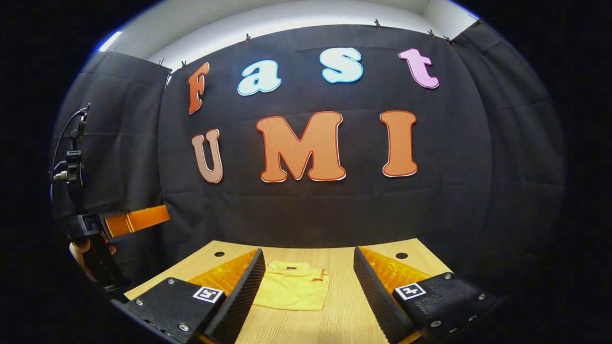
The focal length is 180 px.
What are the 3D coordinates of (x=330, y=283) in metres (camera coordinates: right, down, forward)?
(0.082, 0.418, 0.464)

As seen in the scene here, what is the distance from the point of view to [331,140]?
675 mm

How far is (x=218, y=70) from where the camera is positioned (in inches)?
28.00

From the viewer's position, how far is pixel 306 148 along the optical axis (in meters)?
0.693

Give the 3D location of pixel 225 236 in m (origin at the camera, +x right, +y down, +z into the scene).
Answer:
(-0.427, 0.391, 0.806)

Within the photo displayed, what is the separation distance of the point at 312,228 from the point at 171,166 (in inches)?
32.57

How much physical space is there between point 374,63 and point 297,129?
511 mm

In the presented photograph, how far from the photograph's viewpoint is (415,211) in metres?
0.659

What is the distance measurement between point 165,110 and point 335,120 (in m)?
0.953

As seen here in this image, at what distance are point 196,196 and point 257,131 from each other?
51.0 cm

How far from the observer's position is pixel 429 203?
643mm

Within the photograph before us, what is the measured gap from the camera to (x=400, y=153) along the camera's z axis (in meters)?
0.640

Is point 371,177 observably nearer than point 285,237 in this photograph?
Yes

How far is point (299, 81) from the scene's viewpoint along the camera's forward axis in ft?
2.196

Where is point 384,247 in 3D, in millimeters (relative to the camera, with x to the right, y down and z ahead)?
(356, 383, 660)

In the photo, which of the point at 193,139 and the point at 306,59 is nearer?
the point at 306,59

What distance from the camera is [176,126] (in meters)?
0.739

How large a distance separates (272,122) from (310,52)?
0.442 metres

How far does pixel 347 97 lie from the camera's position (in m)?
0.649

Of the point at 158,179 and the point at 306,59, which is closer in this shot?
the point at 306,59

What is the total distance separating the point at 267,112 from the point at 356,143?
40.4 cm
